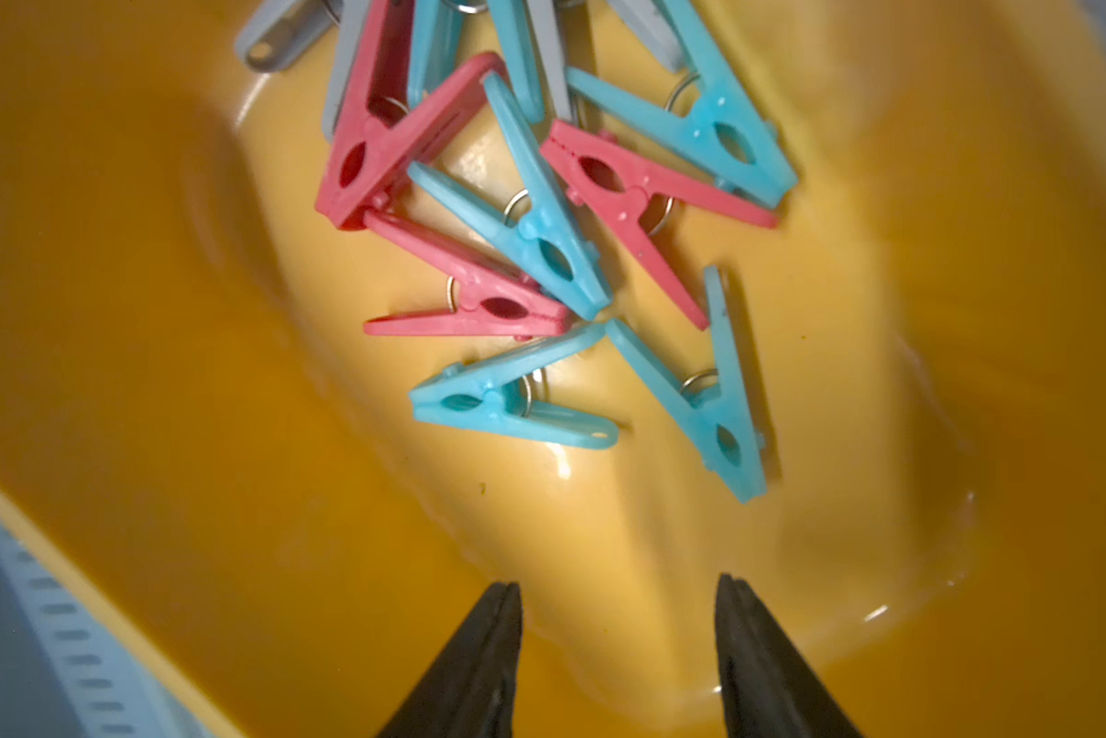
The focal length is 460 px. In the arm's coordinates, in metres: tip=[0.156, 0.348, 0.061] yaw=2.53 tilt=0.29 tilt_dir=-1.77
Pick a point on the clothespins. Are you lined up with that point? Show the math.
Clothespins: pixel (541, 219)
Spot straight below the gripper: (640, 498)
Error right in the picture ≈ -0.022 m
Error up in the picture ≈ 0.074 m
Picture right, in the arm's axes = (cos(yaw), sin(yaw)) = (cos(2.53), sin(2.53)) = (-0.819, 0.574)
Picture up, in the arm's axes = (-sin(yaw), cos(yaw)) = (-0.574, -0.819)
Move = error right × picture right + error up × picture up = -0.022 × (-0.819, 0.574) + 0.074 × (-0.574, -0.819) = (-0.024, -0.073) m
New position = tip + move = (0.156, 0.348) + (-0.024, -0.073) = (0.132, 0.275) m
Length of the move = √((-0.024)² + (-0.073)²) = 0.077 m
Lined up (within 0.02 m)? 0.077 ≥ 0.02, so no
